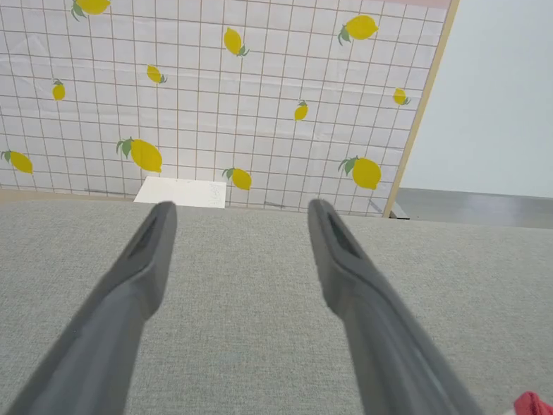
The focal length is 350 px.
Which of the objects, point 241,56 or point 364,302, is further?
point 241,56

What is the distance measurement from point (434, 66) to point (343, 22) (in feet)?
0.82

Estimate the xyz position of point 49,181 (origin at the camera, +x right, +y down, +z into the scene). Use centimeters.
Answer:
(-63.9, -7.3, 88.5)

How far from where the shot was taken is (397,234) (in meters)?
0.43

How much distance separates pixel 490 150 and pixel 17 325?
1.34 meters

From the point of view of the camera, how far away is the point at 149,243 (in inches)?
3.40

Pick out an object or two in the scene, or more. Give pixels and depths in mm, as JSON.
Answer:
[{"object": "gridded panel", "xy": [173, 87], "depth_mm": 794}]

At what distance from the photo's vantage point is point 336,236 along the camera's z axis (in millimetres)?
96

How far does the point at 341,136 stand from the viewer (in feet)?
3.01

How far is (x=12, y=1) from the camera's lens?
0.65 metres

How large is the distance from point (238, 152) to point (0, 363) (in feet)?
2.46

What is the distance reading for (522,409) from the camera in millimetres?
209

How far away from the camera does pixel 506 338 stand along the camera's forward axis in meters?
0.30

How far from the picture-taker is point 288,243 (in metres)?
0.37

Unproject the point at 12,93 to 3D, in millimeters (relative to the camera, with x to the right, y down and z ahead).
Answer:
(-652, -282, 748)

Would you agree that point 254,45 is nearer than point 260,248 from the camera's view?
No

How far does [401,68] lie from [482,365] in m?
0.74

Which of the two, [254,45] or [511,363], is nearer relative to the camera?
[511,363]
